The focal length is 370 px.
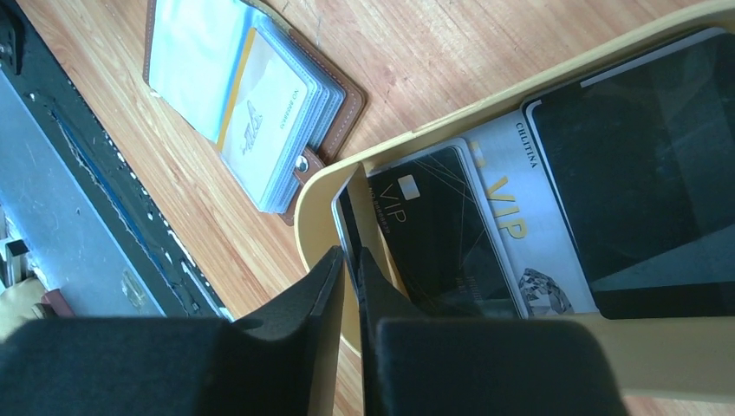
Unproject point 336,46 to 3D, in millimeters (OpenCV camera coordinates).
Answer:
(-14, -79, 184)

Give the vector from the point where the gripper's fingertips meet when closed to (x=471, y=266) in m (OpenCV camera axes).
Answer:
(0.054, 0.008, 0.019)

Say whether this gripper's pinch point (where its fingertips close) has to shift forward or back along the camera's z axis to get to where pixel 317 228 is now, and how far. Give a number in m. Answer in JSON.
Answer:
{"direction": "forward", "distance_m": 0.031}

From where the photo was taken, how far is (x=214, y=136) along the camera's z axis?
24.4 centimetres

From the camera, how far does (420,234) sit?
17.7 centimetres

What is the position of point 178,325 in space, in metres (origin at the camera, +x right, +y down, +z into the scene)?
(-0.017, 0.011, 0.034)

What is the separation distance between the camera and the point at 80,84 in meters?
0.36

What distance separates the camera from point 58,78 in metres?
0.38

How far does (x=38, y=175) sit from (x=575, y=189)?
654mm

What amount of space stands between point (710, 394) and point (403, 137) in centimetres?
12.0

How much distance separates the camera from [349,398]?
27.3 centimetres

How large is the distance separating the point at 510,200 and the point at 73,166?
0.49 meters

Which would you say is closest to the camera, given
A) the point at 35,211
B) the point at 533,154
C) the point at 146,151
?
the point at 533,154

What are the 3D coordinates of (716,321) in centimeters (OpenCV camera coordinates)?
(11.8, 3.8, 12.4)

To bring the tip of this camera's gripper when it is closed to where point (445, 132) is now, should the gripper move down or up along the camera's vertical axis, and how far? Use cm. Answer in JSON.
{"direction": "up", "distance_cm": 4.8}

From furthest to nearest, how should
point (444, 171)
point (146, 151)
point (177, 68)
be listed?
1. point (146, 151)
2. point (177, 68)
3. point (444, 171)

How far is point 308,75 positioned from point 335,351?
0.408ft

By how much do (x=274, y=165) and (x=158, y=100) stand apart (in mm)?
151

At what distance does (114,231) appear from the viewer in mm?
420

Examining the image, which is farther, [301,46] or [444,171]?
[301,46]

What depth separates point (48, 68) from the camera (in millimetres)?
386

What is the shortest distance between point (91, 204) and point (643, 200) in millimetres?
518

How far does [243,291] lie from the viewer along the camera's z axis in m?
0.31

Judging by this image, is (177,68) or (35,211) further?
(35,211)

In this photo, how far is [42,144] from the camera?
0.47 m

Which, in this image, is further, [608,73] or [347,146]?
[347,146]

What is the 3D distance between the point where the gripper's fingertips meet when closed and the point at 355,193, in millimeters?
25
